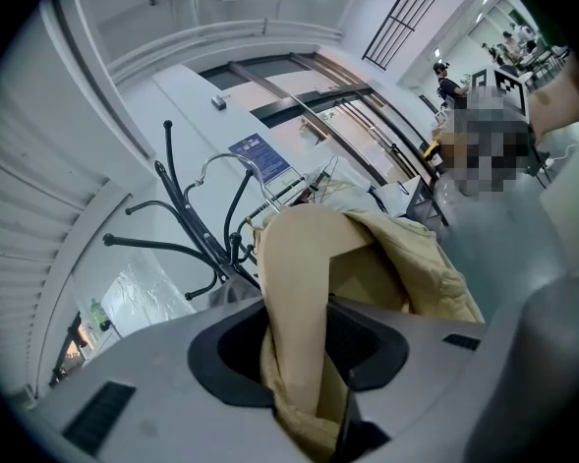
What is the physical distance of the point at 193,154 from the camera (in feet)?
3.34

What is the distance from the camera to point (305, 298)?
0.282ft

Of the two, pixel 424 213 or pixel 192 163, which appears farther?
pixel 424 213

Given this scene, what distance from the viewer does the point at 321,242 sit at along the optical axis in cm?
10.2

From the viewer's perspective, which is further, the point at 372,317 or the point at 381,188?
the point at 381,188

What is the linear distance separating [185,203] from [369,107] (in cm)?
363.9

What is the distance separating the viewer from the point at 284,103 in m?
1.65

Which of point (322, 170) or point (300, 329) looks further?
point (322, 170)

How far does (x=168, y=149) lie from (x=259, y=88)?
2503mm

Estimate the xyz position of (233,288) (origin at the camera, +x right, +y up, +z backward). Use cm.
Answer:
(-11.4, -11.7, -28.6)

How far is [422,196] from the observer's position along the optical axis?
1477 millimetres

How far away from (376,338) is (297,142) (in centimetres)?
201.5

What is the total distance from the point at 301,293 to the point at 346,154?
210.7 cm

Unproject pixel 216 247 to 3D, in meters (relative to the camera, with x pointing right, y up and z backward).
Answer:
(-0.167, -0.037, -0.323)

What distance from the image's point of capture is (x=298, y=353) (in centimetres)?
7.9

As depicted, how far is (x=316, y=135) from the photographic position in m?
1.79

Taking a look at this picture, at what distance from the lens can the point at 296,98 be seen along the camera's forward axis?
169.9 cm

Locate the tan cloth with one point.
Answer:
(418, 260)
